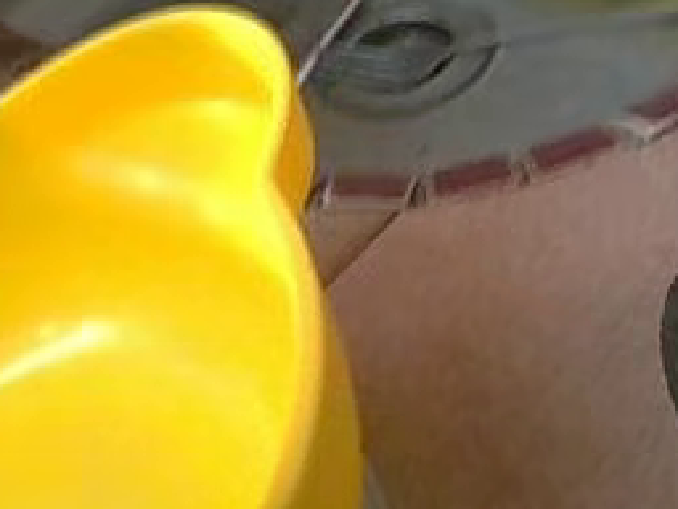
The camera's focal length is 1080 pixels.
- How far is pixel (488, 295) from where the picture was taken (cm)?
- 19.2 cm
- From the camera, how far is pixel (324, 25) (cm)?
- 51.3 cm
- What's nearer the camera in this picture, pixel (623, 224) or pixel (181, 115)?
- pixel (181, 115)
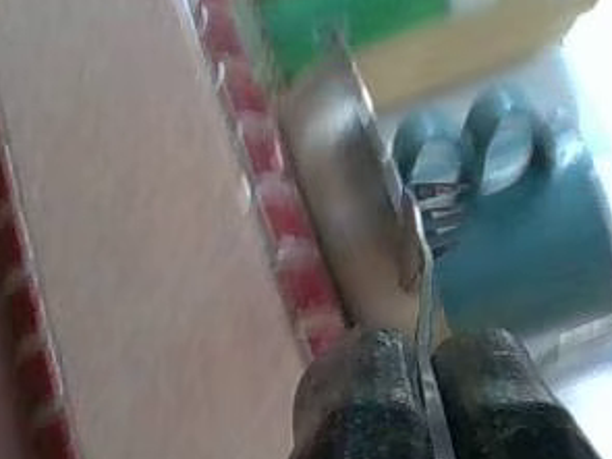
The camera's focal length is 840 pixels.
- How far is pixel (42, 399) from where the picture was taken (cm)?
- 23.4 cm
- From the camera, how far is pixel (1, 433) (cm)?
- 26.6 cm
- What's nearer the camera in this picture, pixel (459, 244) or pixel (233, 165)?
- pixel (233, 165)
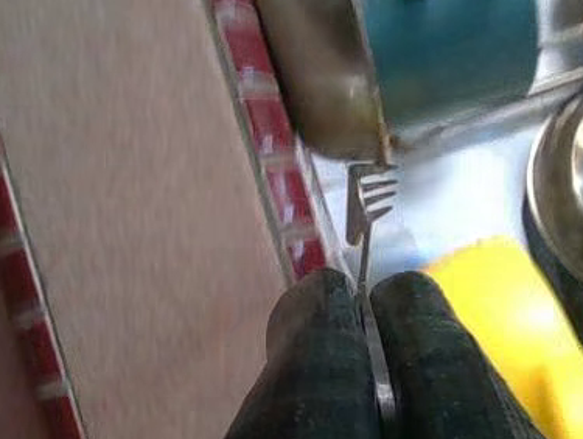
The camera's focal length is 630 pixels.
- How far is pixel (339, 424) from where the picture was taken (cm)?
- 6.0 cm
- From the camera, how far is pixel (209, 431) (cm)?
- 16.0 cm
- What's nearer the camera in this picture, pixel (72, 109) or pixel (314, 291)?
- pixel (314, 291)
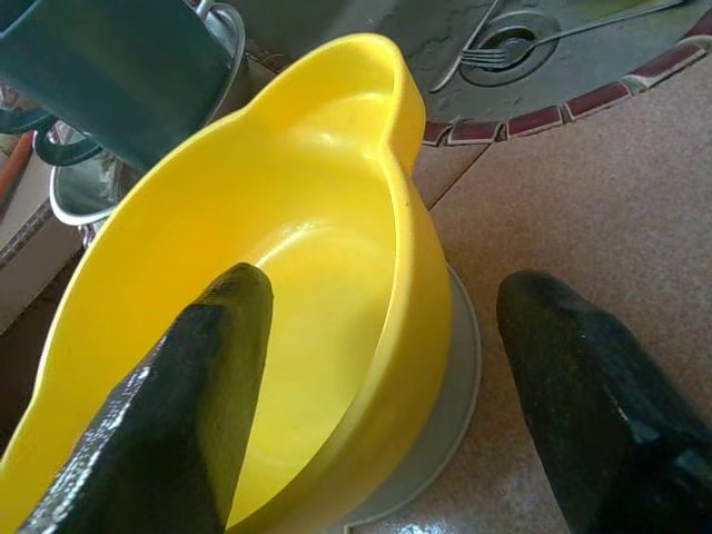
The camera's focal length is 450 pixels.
- How far is pixel (191, 394) from where the picture was taken (cm)?
- 6.0 cm
- From the camera, how far is pixel (250, 132) (cm)?
- 14.3 cm
- What's nearer the camera in this picture, pixel (216, 503) or pixel (537, 91)?
- pixel (216, 503)
